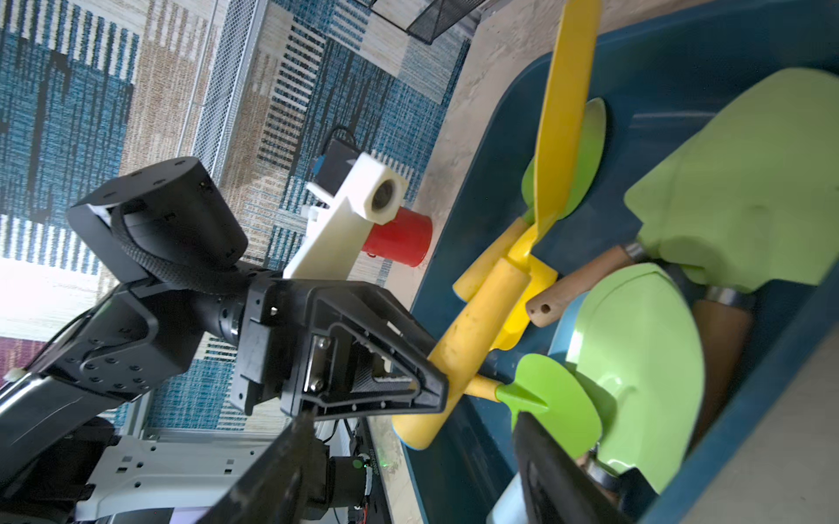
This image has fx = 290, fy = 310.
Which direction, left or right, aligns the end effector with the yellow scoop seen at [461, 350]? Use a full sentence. The yellow scoop seen at [461, 350] is positioned to the gripper's right.
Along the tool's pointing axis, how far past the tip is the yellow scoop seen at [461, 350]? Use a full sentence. Counting only the direction the gripper points, the yellow scoop seen at [461, 350] is ahead of the jaw tips by 2.0 inches.
